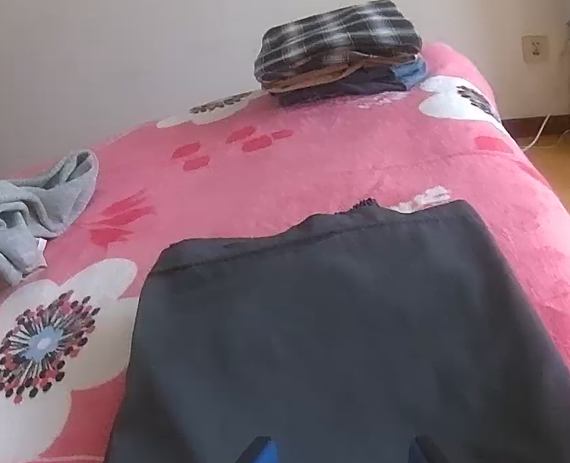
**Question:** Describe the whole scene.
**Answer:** A bed is covered with a pink blanket patterned with large white flowers. A dark grey piece of clothing lies flat in front, a light grey cloth is bunched up on the left, and a folded pile topped with a plaid item sits at the back. Behind the bed are a plain pale wall and a power outlet on the right.

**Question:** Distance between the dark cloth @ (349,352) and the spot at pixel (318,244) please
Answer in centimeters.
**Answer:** About 8 centimetres

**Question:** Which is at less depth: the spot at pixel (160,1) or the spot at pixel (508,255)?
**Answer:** The spot at pixel (508,255)

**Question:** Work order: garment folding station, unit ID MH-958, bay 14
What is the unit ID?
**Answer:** The unit ID is MH-958.

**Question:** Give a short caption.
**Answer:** Folding laundry on a pink floral blanket

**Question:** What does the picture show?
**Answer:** A dark grey garment is laid out on a pink floral blanket, with a stack of folded clothes behind it.

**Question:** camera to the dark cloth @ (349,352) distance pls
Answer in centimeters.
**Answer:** About 26 centimetres

